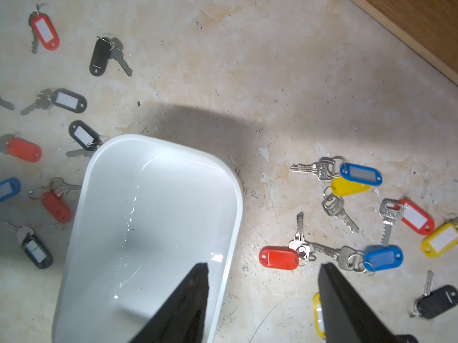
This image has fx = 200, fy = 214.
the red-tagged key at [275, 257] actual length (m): 0.05
